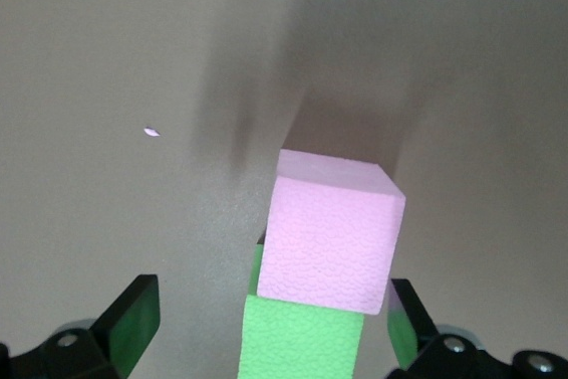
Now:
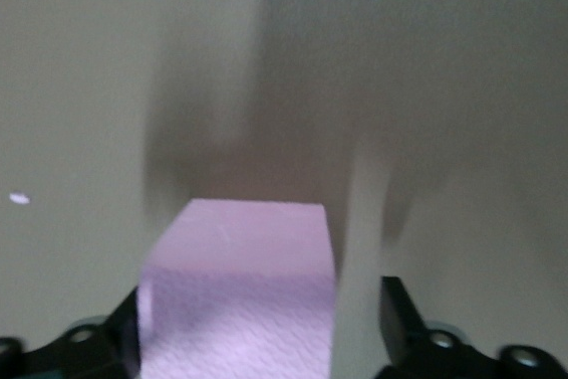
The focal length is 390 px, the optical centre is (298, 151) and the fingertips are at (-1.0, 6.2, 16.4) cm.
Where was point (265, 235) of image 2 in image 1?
[350, 175]
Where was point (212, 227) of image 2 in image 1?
[308, 165]
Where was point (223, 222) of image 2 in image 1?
[313, 164]
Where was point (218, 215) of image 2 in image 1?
[307, 160]
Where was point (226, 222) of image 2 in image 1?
[316, 164]
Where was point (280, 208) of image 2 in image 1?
[349, 162]
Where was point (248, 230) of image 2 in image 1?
[338, 171]
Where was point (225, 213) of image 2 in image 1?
[311, 159]
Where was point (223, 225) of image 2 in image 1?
[315, 165]
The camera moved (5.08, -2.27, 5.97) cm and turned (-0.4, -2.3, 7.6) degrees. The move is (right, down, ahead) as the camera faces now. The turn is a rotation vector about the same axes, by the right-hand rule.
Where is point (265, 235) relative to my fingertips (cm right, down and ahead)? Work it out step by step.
Match in image 1: (350, 175)
Lens distortion: small
Corrected for the turn = (350, 175) rotated by (0.4, 2.3, -7.6) degrees = (369, 164)
Disparity in x = 369 - 265 = 104 px
Pixels from centre = 369 - 298 = 71 px
Depth = (focal length * move right - pixels from centre * move ahead) / disparity = (390 * 5.08 - 71 * 5.97) / 104 = (1981.2 - 423.87) / 104 = 1557.33 / 104 = 15.0 cm
Right of the camera = (x - centre x) * depth / focal length = (265 - 298) * 15.0 / 390 = -1.3 cm
Down from the camera = (y - centre y) * depth / focal length = (235 - 151) * 15.0 / 390 = 3.2 cm
From the fingertips = (right, down, depth) - fingertips = (-1.3, 3.2, 15.0) - (-1.0, 6.2, 16.4) = (-0.3, -3.0, -1.4) cm
Between the fingers? no
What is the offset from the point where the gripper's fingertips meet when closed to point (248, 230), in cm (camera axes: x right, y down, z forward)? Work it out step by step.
Match in image 1: (338, 171)
Lens distortion: small
Corrected for the turn = (338, 171) rotated by (0.4, 2.3, -7.6) degrees = (356, 162)
Disparity in x = 356 - 248 = 108 px
Pixels from centre = 356 - 298 = 58 px
Depth = (focal length * move right - pixels from centre * move ahead) / disparity = (390 * 5.08 - 58 * 5.97) / 108 = (1981.2 - 346.26) / 108 = 1634.94 / 108 = 15.1 cm
Right of the camera = (x - centre x) * depth / focal length = (248 - 298) * 15.1 / 390 = -1.9 cm
Down from the camera = (y - centre y) * depth / focal length = (230 - 151) * 15.1 / 390 = 3.1 cm
From the fingertips = (right, down, depth) - fingertips = (-1.9, 3.1, 15.1) - (-1.0, 6.2, 16.4) = (-0.9, -3.1, -1.3) cm
Between the fingers? no
